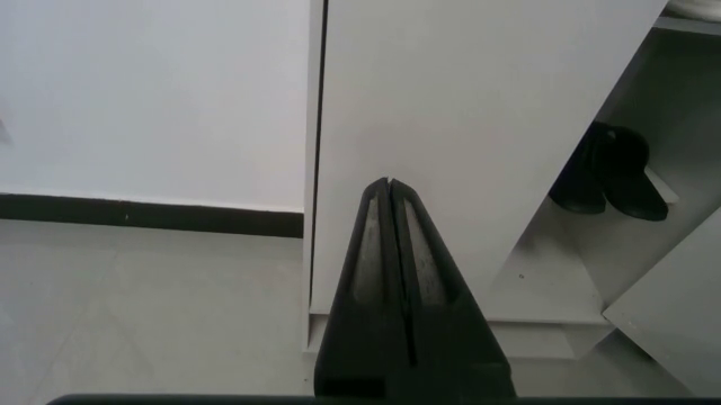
Operator: Tell me the distance from the viewpoint to the spot at pixel (215,125). No need to be exact.
Robot: The z-distance from the camera to the spot at pixel (215,125) is 651 mm.
Operator: How far off is the spot at pixel (402,72) from whoever took this picture? No need to be exact.
Robot: Looking through the camera, the spot at pixel (402,72) is about 290 mm away.
Operator: From where this photo was taken, how far away is the spot at pixel (237,132)? No need to be exact.
Robot: The spot at pixel (237,132) sits 660 mm from the camera.
Operator: Depth estimate for the spot at pixel (480,28), please. No need to be exact.
Robot: The distance between the camera and the spot at pixel (480,28) comes out to 272 mm.
